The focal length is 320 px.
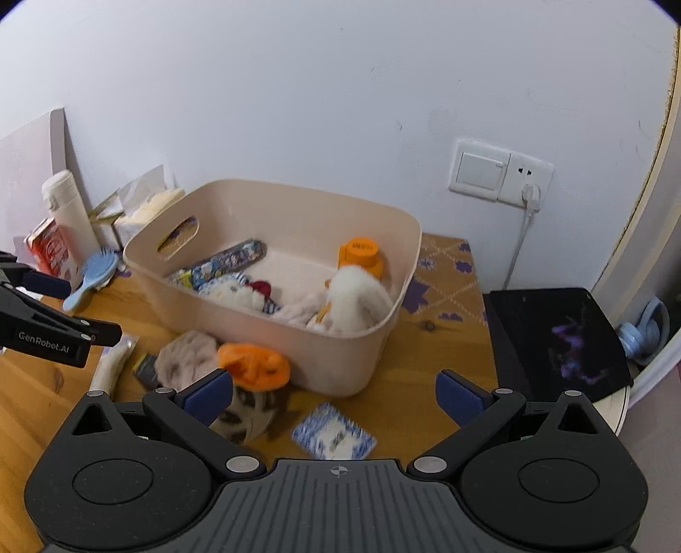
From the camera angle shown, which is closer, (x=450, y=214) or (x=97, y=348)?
(x=97, y=348)

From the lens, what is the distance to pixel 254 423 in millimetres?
243

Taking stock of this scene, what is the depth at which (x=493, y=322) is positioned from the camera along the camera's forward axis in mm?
463

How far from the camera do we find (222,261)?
385 mm

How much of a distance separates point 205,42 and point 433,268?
0.50m

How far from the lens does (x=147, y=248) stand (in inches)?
12.13

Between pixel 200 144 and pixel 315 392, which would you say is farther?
pixel 200 144

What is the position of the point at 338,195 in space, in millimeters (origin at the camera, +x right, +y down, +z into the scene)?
(-9, -118, 364)

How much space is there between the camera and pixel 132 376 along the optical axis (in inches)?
11.53

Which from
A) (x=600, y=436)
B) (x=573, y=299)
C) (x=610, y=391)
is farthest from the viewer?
(x=573, y=299)

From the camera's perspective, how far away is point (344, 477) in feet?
0.17

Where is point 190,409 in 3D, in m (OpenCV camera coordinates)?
(-0.049, 0.036, 0.086)

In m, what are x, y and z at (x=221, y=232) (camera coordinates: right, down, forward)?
(-0.178, -0.089, 0.421)

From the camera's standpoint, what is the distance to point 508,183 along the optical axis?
18.37 inches

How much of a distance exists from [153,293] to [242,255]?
149 mm

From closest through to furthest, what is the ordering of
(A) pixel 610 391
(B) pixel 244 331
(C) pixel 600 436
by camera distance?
(C) pixel 600 436 → (B) pixel 244 331 → (A) pixel 610 391

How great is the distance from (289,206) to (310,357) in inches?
8.82

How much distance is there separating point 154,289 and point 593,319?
2.320 ft

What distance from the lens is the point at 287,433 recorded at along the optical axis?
10.34 inches

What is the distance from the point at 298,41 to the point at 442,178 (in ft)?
1.05

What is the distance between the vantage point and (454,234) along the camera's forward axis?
0.54 metres

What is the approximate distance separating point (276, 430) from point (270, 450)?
0.02 m

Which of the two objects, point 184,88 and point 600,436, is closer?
point 600,436
